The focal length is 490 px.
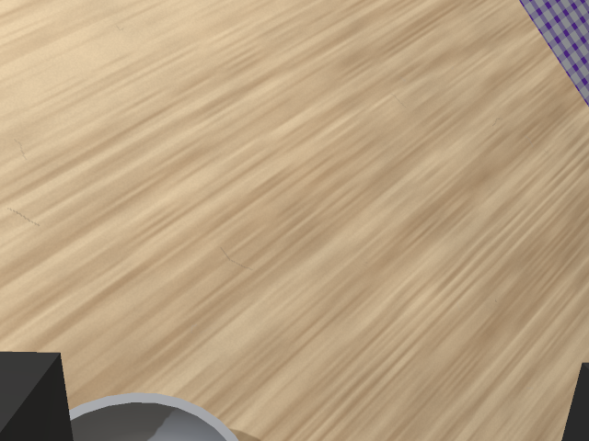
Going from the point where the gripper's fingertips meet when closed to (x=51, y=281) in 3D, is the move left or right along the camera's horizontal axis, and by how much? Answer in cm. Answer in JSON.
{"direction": "left", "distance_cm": 9.4}

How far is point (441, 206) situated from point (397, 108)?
0.180 feet

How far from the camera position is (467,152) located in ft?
0.86

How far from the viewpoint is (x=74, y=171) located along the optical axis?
0.19m

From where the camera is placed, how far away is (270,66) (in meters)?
0.23

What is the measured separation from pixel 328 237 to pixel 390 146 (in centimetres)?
6.0

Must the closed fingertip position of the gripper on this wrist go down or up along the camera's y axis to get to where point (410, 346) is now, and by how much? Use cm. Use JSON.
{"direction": "down", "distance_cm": 2.9}

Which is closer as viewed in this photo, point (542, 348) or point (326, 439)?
point (326, 439)

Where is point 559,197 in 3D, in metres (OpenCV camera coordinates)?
(0.152, -0.013, 0.281)

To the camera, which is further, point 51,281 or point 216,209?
point 216,209

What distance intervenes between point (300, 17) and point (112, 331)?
0.550 ft

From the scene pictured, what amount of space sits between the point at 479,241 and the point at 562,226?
0.06 m

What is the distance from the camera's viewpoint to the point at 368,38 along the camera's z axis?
253 mm

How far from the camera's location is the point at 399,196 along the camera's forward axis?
243mm

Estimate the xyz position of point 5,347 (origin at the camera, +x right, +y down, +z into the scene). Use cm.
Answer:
(-10.2, 4.5, 17.3)

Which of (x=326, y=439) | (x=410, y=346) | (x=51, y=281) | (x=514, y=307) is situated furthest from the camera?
(x=514, y=307)

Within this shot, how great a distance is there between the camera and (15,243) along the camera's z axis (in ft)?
0.59

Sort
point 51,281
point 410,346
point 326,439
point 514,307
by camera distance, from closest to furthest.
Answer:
point 51,281 → point 326,439 → point 410,346 → point 514,307

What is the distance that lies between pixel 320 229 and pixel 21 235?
12.1cm

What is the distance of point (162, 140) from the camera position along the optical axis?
8.09 inches

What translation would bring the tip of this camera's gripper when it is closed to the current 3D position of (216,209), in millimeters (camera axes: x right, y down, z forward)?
(-37, -35, 130)

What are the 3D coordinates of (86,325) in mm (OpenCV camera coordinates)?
(-78, 39, 183)

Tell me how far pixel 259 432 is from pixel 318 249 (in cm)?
8.1

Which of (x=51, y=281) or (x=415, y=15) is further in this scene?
(x=415, y=15)

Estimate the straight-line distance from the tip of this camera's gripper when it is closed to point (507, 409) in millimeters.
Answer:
204

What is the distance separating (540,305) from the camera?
263 mm

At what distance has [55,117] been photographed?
19.2 cm
